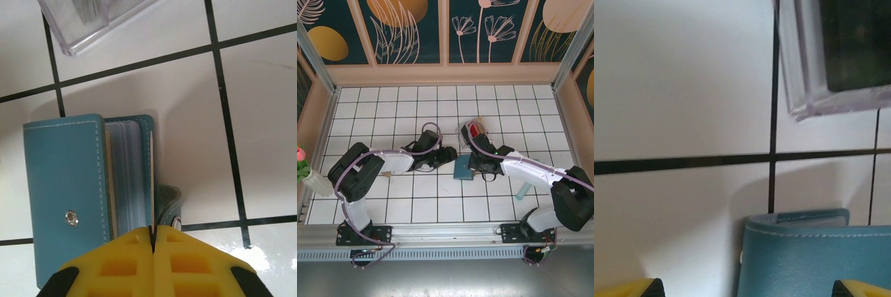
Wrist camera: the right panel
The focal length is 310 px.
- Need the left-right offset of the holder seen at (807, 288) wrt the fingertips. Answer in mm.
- That's 23 millimetres right.
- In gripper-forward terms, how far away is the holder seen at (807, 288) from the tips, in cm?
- Estimated 1.8 centimetres.
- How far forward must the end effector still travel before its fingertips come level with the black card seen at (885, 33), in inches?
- Something like 2.4 inches.
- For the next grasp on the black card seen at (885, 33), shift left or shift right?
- I'd say right.
